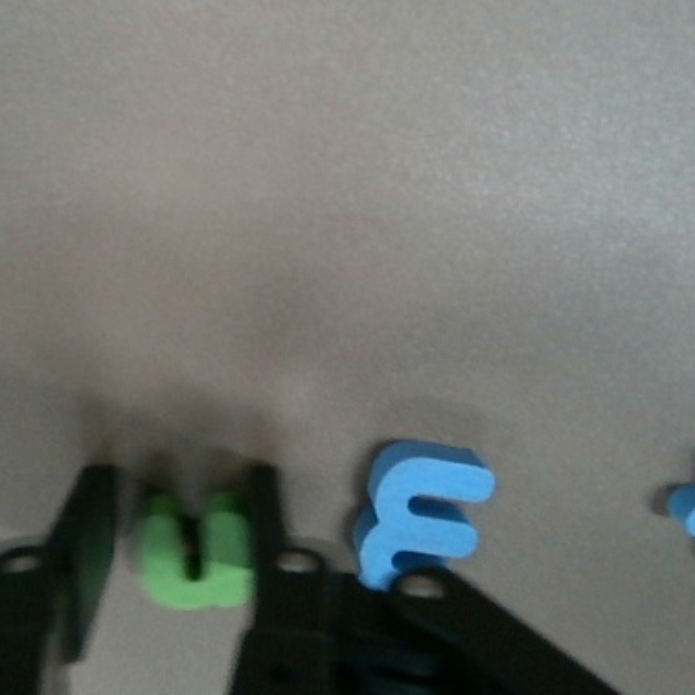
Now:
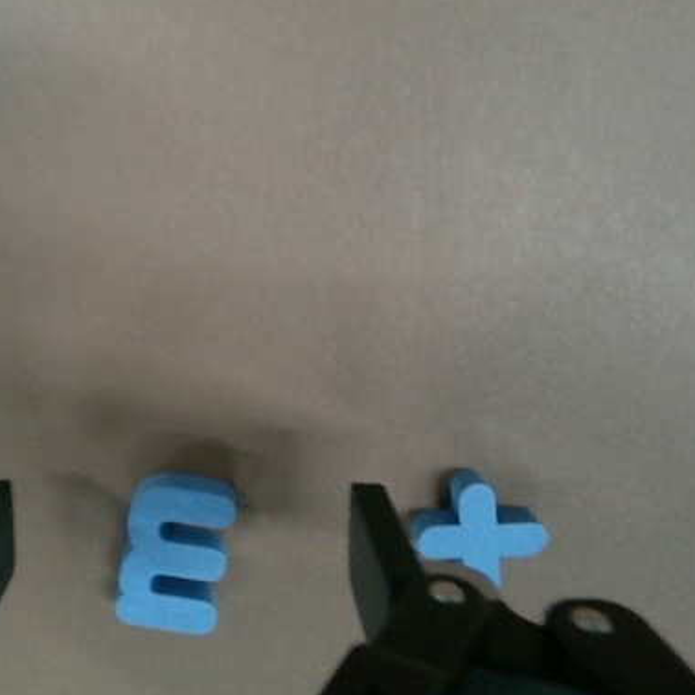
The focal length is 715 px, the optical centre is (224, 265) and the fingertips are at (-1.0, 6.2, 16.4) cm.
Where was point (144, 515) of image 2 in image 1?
[394, 487]
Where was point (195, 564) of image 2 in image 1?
[443, 539]
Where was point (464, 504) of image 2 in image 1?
out of view
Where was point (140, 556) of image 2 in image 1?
[385, 530]
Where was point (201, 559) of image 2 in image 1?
[450, 535]
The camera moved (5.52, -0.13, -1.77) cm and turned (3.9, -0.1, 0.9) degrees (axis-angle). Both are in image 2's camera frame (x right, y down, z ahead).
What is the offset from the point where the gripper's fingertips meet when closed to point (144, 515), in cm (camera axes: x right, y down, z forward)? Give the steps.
Match in image 1: (394, 487)
Lens distortion: small
Without the rotation = (394, 487) rotated by (-3.9, 0.1, -0.9) degrees = (403, 539)
Disparity in x = 403 − 144 = 259 px
Pixels from centre = 403 − 224 = 179 px
Depth = (focal length × move right − pixels from centre × move ahead) / disparity = (715 × 5.52 − 179 × (-1.77)) / 259 = (3946.8 − (-316.83)) / 259 = 4263.63 / 259 = 16.5 cm
Right of the camera = (x − centre x) × depth / focal length = (144 − 224) × 16.5 / 715 = -1.8 cm
Down from the camera = (y − centre y) × depth / focal length = (515 − 265) × 16.5 / 715 = 5.8 cm
From the fingertips = (right, down, depth) − fingertips = (-1.8, 5.8, 16.5) − (-1.0, 6.2, 16.4) = (-0.8, -0.4, 0.1) cm
Between the fingers? yes
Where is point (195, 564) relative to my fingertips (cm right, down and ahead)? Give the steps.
Match in image 1: (443, 539)
Lens distortion: small
Without the rotation = (443, 539) rotated by (-3.9, 0.1, -0.9) degrees = (456, 593)
Disparity in x = 456 − 195 = 261 px
Pixels from centre = 456 − 224 = 232 px
Depth = (focal length × move right − pixels from centre × move ahead) / disparity = (715 × 5.52 − 232 × (-1.77)) / 261 = (3946.8 − (-410.64)) / 261 = 4357.44 / 261 = 16.7 cm
Right of the camera = (x − centre x) × depth / focal length = (195 − 224) × 16.7 / 715 = -0.7 cm
Down from the camera = (y − centre y) × depth / focal length = (564 − 265) × 16.7 / 715 = 7.0 cm
From the fingertips = (right, down, depth) − fingertips = (-0.7, 7.0, 16.7) − (-1.0, 6.2, 16.4) = (0.3, 0.8, 0.3) cm
Between the fingers? yes
